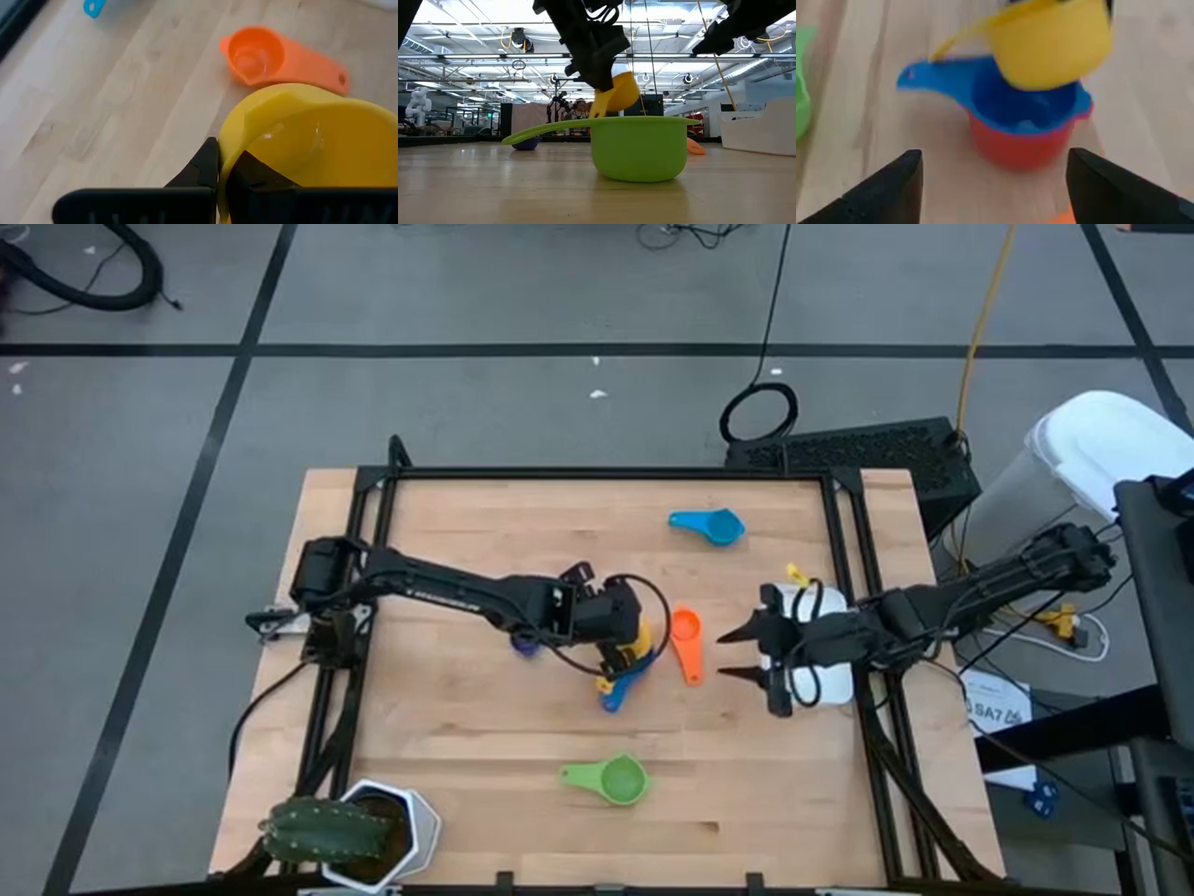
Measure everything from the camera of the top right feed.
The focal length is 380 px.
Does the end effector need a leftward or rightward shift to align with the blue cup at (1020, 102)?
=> right
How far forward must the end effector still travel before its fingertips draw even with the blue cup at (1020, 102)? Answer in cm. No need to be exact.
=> 17
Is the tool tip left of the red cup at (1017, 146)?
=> Yes.
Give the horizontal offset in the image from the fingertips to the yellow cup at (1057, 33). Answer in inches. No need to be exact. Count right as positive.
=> 2
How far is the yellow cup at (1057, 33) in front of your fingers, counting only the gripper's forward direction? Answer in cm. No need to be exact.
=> 12
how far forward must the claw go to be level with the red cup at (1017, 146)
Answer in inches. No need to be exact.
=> 6
